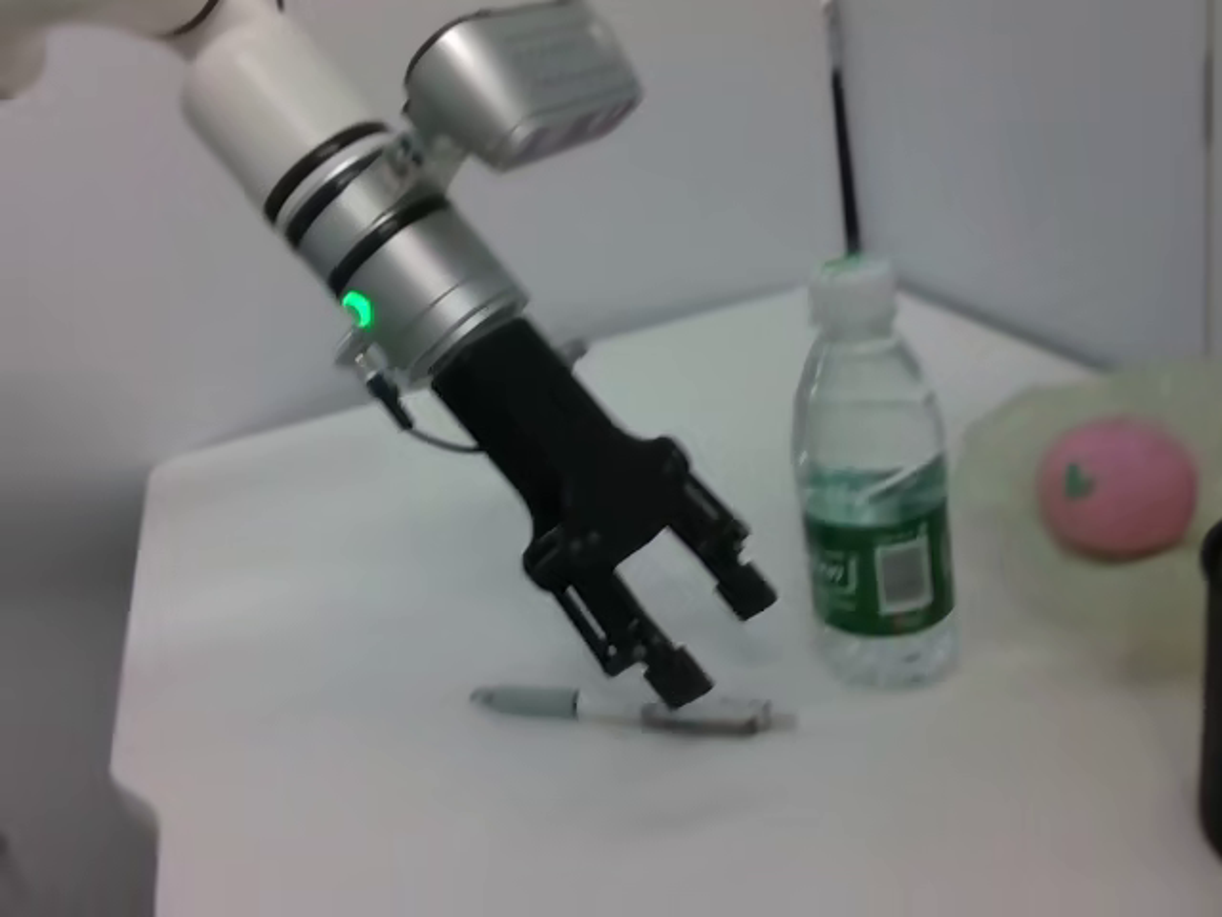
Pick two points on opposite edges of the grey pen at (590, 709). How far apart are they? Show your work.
Physical size ≈ 14.8 cm
Edges: (473, 702), (795, 722)
Size in the image = √((795 − 473)² + (722 − 702)²) = 323 px
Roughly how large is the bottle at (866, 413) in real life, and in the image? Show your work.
Physical size ≈ 17.9 cm
Edges: (856, 256), (884, 687)
Size in the image = √((884 − 856)² + (687 − 256)²) = 432 px
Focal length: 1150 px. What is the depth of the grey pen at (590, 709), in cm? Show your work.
Distance = focal length × physical size / size in the image = 1150 × 14.8 / 323 = 52.7 cm
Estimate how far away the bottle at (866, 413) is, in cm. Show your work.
Distance = focal length × physical size / size in the image = 1150 × 17.9 / 432 = 47.7 cm
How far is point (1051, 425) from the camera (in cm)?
57.9
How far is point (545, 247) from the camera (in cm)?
93.7
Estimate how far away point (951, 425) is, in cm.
70.6
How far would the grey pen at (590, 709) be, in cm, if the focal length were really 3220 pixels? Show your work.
Distance = focal length × physical size / size in the image = 3220 × 14.8 / 323 = 147.5 cm
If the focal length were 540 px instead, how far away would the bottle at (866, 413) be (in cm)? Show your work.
Distance = focal length × physical size / size in the image = 540 × 17.9 / 432 = 22.4 cm
